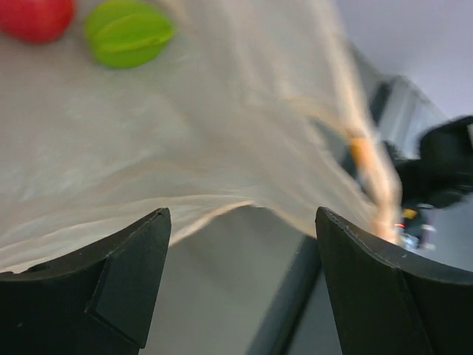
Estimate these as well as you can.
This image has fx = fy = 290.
Down or up in the picture: which way must the bag at (201, 132) go to end up at the red apple at (37, 21)?
Answer:
Up.
In this wrist photo, which way must the red apple at (37, 21) be shifted sideways to sit at the horizontal centre?
Answer:
Right.
Lateral avoidance of the bag at (201, 132): which direction should the gripper move?
Answer:
Right.
